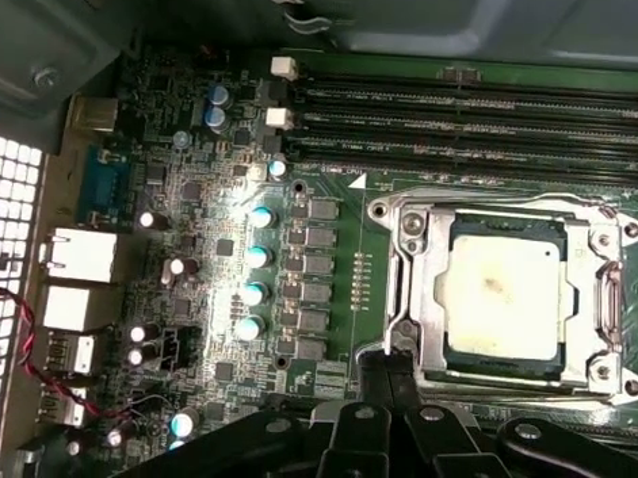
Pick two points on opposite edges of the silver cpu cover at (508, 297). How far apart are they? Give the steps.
Actual span ≈ 8.3 cm
Endpoints: (388, 297), (621, 297)
Span in the image = 621 − 388 = 233 px
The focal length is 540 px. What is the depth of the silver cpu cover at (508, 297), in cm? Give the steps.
Distance = focal length × actual span ÷ span in the image = 540 × 8.3 ÷ 233 = 19.2 cm
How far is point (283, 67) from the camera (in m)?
0.202
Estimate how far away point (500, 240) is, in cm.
19.5
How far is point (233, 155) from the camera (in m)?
0.217
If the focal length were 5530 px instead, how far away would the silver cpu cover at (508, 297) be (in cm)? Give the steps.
Distance = focal length × actual span ÷ span in the image = 5530 × 8.3 ÷ 233 = 197.0 cm
